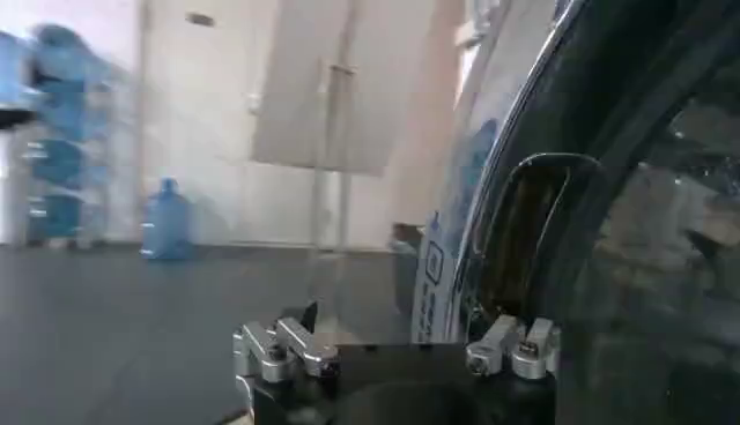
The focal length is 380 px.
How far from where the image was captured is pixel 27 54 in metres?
2.180

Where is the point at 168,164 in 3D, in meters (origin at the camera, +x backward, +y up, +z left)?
(-2.790, 0.399, 1.526)

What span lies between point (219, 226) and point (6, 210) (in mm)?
1232

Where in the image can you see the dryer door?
(601,207)

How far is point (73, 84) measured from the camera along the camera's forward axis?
2.322 metres

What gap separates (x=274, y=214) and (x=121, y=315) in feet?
5.389

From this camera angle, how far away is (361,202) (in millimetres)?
3029

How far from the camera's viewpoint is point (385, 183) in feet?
10.023

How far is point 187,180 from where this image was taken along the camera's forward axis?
9.330 feet

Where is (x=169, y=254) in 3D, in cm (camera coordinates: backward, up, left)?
(-231.0, -22.6, 125.6)

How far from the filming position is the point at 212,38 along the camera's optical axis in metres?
2.774

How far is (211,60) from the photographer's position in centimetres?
279.0

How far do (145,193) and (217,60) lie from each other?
1126 mm

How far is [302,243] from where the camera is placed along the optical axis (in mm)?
3103

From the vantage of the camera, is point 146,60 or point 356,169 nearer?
point 356,169

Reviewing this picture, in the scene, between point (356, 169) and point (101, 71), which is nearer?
point (356, 169)

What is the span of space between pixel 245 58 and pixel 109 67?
0.905 m
